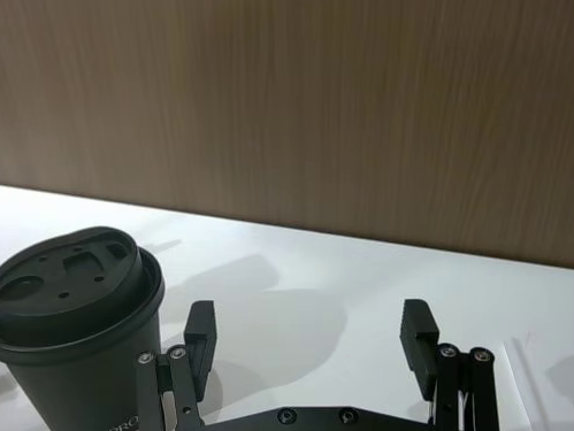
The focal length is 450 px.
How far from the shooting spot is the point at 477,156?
373mm

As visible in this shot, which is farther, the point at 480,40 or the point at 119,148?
the point at 119,148

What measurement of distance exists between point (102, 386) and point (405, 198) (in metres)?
0.295

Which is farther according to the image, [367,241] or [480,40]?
[367,241]

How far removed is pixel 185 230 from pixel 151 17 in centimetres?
20.4

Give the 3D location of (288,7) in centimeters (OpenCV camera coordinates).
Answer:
(0.1, -16.9, 36.7)

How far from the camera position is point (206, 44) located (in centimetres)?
40.3

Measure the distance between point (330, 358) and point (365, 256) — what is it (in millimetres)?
128

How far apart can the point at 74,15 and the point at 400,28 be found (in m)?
0.307

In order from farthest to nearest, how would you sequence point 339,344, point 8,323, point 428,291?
1. point 428,291
2. point 339,344
3. point 8,323

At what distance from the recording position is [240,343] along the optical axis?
0.322 metres

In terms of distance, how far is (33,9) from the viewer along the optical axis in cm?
44.0

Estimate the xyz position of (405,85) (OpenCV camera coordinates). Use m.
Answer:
(0.095, -0.105, 0.366)

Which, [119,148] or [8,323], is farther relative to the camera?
[119,148]

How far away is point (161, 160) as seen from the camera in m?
0.477

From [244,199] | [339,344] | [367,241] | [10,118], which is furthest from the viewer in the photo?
[10,118]

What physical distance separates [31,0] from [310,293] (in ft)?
1.278

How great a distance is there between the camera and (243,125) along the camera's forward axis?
42.8cm

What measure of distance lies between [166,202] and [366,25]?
0.280m

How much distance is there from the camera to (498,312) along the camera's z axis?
1.142 ft

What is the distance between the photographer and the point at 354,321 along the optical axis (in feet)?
1.115

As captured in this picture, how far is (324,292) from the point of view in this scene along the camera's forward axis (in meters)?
0.371

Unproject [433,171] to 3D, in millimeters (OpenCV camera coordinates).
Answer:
(126, -38, 392)
